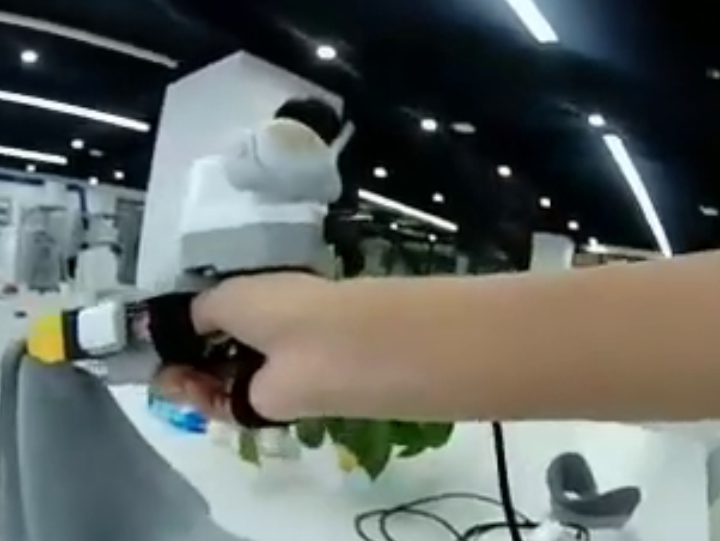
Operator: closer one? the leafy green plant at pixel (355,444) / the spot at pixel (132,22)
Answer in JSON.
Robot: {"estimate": "leafy green plant at pixel (355,444)"}
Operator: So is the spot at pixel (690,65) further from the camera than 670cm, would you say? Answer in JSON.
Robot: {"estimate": false}
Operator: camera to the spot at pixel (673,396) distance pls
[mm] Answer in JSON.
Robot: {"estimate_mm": 140}
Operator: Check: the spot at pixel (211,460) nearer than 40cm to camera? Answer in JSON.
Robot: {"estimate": false}
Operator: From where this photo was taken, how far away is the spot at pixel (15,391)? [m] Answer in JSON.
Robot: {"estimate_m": 0.23}
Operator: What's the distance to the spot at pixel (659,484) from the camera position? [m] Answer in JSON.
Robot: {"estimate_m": 0.87}
